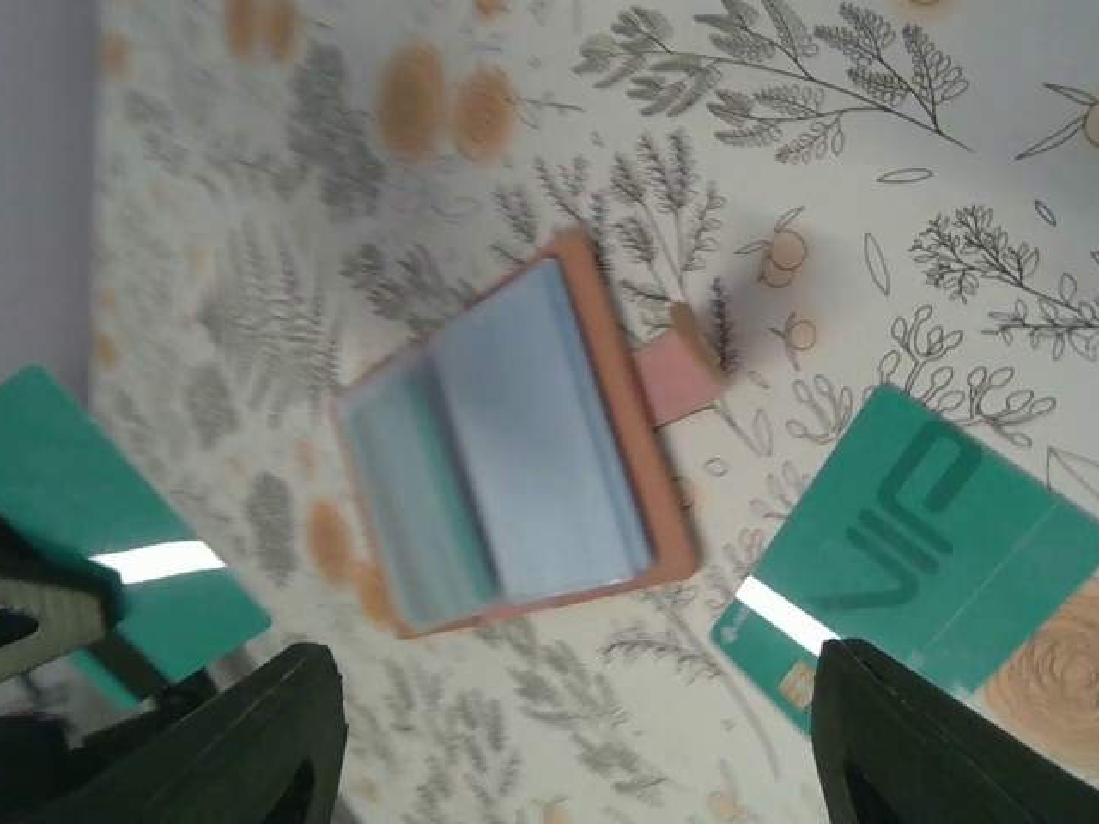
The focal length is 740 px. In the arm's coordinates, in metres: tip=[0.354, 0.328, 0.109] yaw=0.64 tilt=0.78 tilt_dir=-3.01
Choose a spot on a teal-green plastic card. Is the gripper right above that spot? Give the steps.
Teal-green plastic card: pixel (929, 553)
Spot straight below the gripper: (876, 535)
Offset right in the picture: about 0.012 m
Offset up in the picture: about -0.003 m
Picture right, in the arm's axes = (cos(yaw), sin(yaw)) = (cos(0.64), sin(0.64)) = (0.802, 0.597)
Picture up, in the arm's axes = (-sin(yaw), cos(yaw)) = (-0.597, 0.802)
Move = offset right * picture right + offset up * picture up = 0.012 * (0.802, 0.597) + (-0.003) * (-0.597, 0.802) = (0.011, 0.005) m
New position = tip + move = (0.354, 0.328) + (0.011, 0.005) = (0.365, 0.333) m
Distance to move = sqrt(0.011^2 + 0.005^2) = 0.012 m
Lined up (within 0.02 m)? 0.012 < 0.02, so yes
